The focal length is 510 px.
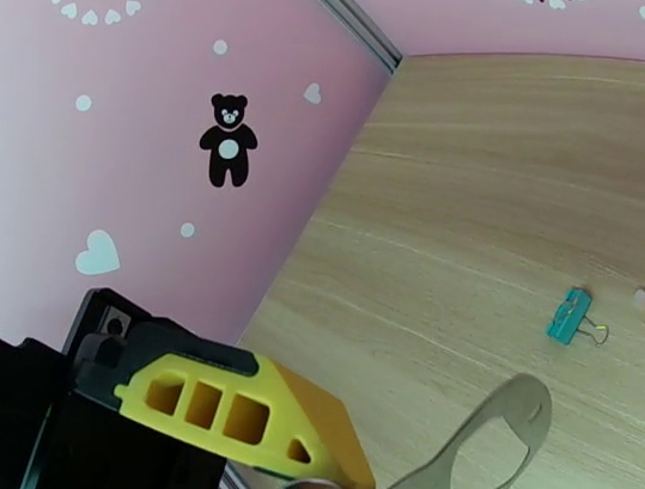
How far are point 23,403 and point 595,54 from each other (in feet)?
2.35

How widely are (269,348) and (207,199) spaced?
0.834ft

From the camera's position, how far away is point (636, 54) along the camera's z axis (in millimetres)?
515

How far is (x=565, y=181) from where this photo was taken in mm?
517

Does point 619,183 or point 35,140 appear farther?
point 35,140

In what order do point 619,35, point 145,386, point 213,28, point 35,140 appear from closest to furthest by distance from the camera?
point 145,386
point 619,35
point 35,140
point 213,28

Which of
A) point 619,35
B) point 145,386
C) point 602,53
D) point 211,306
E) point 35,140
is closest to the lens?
point 145,386

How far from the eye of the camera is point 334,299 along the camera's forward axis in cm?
67.7

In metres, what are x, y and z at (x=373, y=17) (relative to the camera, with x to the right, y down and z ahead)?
(0.100, -0.413, 0.845)

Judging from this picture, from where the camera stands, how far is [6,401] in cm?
11.7

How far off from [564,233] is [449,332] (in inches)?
6.54

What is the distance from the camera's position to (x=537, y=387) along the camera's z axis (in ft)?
1.34

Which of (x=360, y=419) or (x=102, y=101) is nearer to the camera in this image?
(x=360, y=419)

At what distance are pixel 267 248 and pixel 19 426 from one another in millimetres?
737

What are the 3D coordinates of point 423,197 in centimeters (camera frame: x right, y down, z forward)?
(13.4, -6.2, 65.9)

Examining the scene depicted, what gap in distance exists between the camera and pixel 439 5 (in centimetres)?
70.8

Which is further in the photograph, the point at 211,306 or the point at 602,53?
the point at 211,306

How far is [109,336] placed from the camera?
126mm

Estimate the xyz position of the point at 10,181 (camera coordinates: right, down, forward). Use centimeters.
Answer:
(-43.3, -9.4, 60.0)

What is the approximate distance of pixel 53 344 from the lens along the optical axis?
2.195ft

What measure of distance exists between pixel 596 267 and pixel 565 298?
0.05 meters

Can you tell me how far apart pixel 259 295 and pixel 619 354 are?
609mm

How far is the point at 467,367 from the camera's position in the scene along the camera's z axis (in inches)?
19.39
